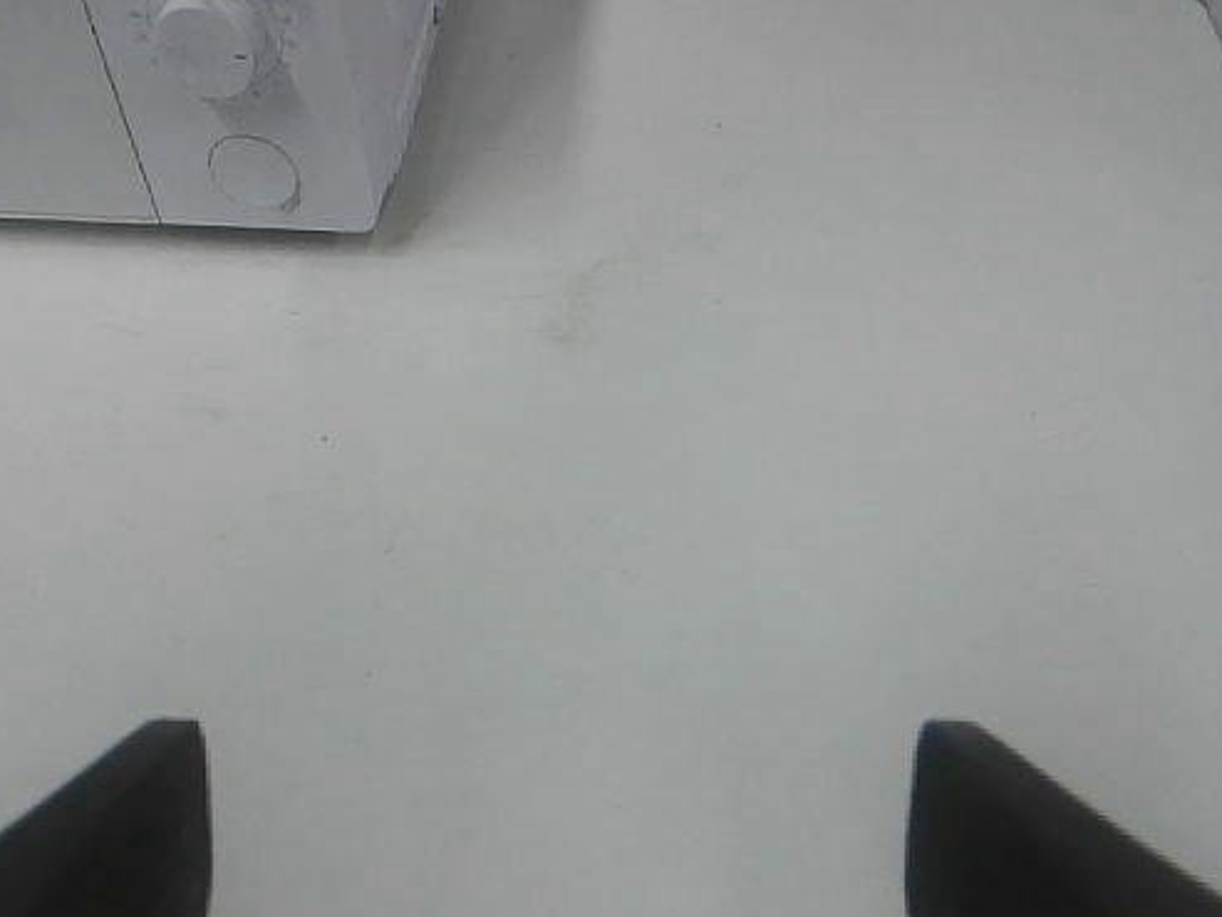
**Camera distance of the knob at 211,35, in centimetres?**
43.3 cm

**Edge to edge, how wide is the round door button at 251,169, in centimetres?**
3.6 cm

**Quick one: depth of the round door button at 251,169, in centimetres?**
49.5 cm

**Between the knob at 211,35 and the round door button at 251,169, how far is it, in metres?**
0.069 m

